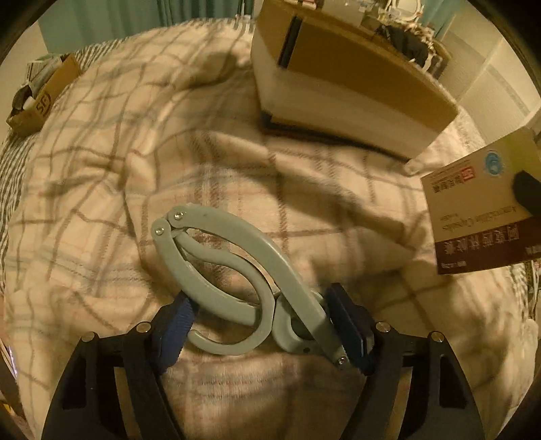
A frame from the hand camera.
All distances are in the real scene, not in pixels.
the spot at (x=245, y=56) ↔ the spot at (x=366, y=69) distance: 237 mm
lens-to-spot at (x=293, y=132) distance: 158 mm
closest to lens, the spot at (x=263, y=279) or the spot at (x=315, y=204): the spot at (x=263, y=279)
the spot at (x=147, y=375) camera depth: 47 mm
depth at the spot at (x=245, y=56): 238 mm
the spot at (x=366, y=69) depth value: 97 mm
